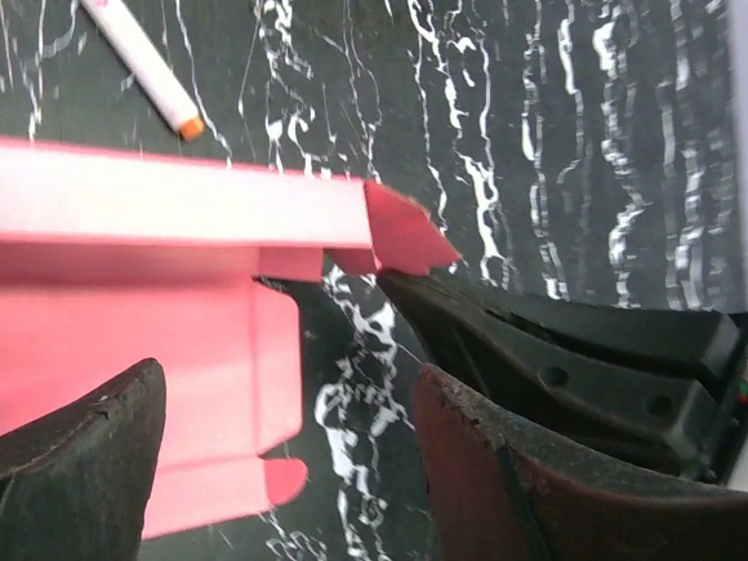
- end effector lateral offset to the orange-tipped marker at pixel (151, 80) (cm; positive means right): -5.6
- Euclidean distance to the paper box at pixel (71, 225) from fingertips (cm): 6.7
